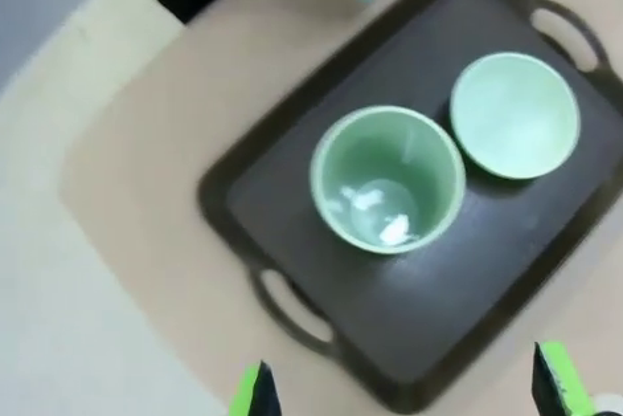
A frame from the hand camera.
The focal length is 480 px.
Which has the shorter real-world length, the green bowl at pixel (513, 106) or the tray at pixel (410, 318)?
=> the green bowl
Which horizontal direction in the frame leads the green bowl at pixel (513, 106) to the tray at pixel (410, 318)?
=> left
quick one: in the image, would the tray at pixel (410, 318) go down or up to get to the green bowl at pixel (513, 106)?
=> up
